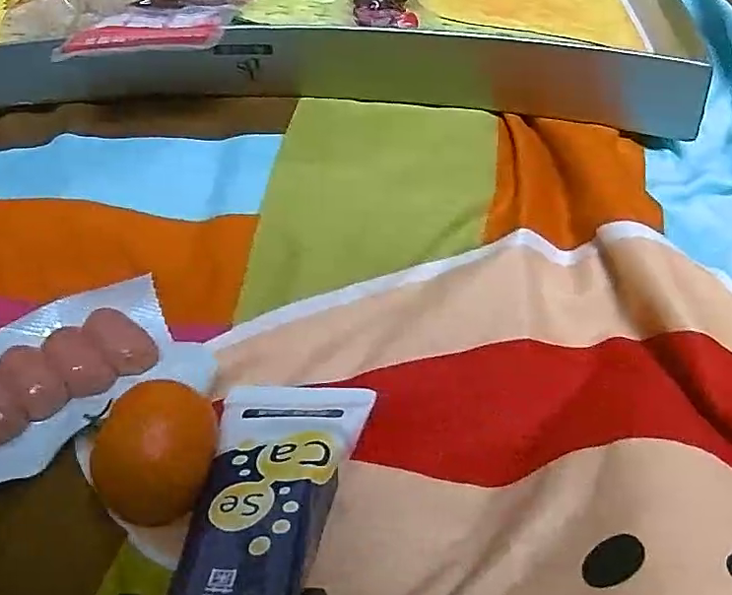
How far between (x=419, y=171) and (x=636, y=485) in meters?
0.138

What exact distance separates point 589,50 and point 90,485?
0.732 feet

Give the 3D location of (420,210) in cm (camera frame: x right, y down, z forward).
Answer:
(1.9, -3.0, 25.0)

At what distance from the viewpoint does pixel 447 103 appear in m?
0.283

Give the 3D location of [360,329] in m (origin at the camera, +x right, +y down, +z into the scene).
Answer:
(-0.002, 0.010, 0.233)

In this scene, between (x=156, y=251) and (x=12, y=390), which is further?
(x=156, y=251)

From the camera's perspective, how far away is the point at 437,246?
24.3 centimetres

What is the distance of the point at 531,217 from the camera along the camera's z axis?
24.7 cm

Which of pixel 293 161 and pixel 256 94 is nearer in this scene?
pixel 293 161

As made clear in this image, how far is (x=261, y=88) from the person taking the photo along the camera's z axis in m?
0.285

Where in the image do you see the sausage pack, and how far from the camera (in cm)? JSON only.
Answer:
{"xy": [54, 382], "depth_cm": 20.3}

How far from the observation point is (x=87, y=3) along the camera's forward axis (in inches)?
11.33

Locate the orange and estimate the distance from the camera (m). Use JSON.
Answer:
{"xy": [156, 451], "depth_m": 0.165}

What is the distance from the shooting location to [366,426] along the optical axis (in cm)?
20.8

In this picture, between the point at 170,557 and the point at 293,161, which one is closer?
the point at 170,557

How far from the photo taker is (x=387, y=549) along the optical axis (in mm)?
168

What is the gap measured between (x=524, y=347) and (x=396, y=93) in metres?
0.117

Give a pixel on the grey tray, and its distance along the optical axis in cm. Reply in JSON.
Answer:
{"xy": [310, 67], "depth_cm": 27.6}

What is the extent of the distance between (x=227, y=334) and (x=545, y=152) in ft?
0.448

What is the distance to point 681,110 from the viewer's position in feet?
0.865
